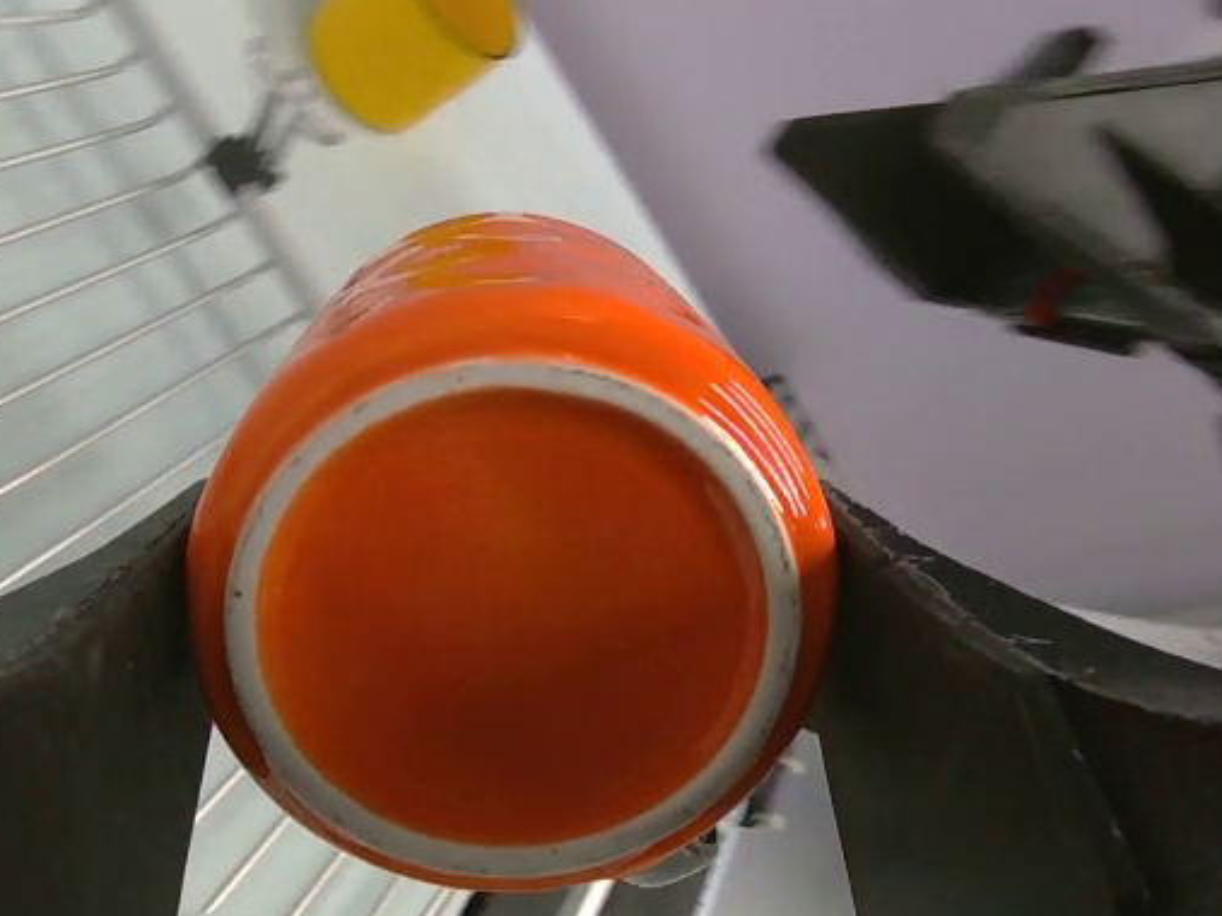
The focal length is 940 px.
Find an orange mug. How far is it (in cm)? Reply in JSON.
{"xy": [509, 558], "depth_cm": 11.7}
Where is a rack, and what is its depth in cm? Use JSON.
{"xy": [22, 316], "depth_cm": 35.0}
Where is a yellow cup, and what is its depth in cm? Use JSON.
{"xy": [418, 15], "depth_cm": 46.2}
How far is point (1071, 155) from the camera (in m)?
0.21
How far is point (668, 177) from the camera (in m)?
0.76
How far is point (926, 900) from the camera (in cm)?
9.4
